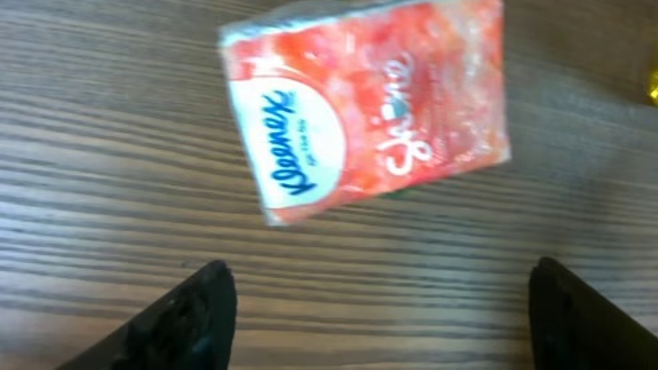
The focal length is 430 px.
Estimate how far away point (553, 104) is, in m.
0.254
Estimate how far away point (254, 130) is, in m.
0.106
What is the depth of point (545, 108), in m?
0.254
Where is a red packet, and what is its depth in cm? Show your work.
Pixel: (365, 76)
Endpoints: (240, 128), (500, 53)
Span in pixels = sqrt((500 - 240)^2 + (128 - 53)^2) = 271 px
Real span: about 7.0 cm
Depth = focal length * real span / span in pixels = 430 * 7.0 / 271 = 11.1 cm
